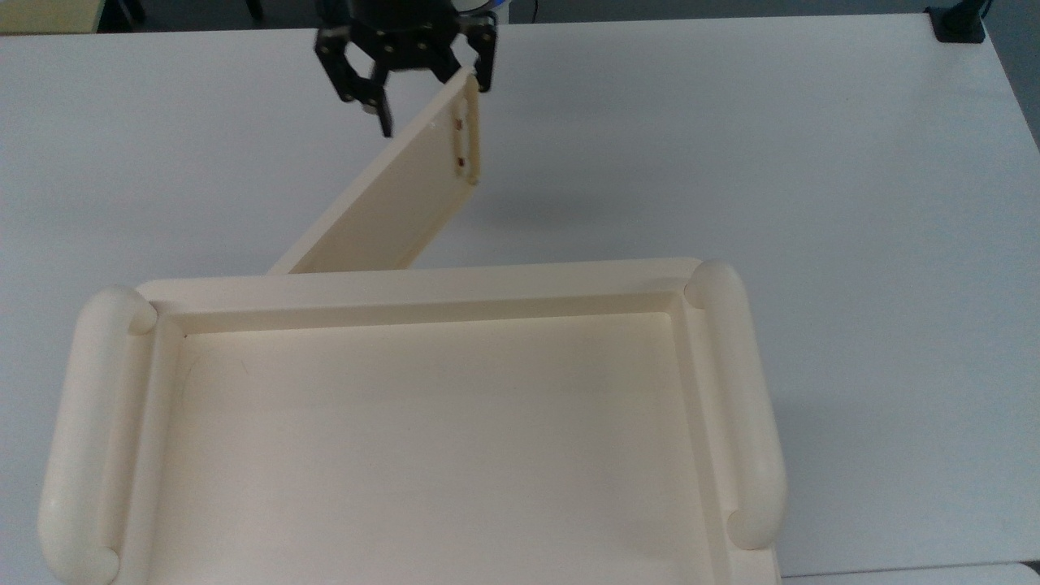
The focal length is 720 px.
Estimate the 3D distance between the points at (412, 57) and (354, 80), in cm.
6.1
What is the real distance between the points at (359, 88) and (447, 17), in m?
0.10
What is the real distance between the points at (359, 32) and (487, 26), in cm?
9.8
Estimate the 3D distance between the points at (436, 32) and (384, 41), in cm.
4.0
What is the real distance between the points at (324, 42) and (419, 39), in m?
0.07
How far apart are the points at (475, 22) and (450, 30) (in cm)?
2.1
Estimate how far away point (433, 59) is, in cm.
56.5
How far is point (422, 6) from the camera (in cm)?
51.3
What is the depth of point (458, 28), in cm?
55.8
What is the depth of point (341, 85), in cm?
58.7
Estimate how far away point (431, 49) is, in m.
0.56
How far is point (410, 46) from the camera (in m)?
0.56
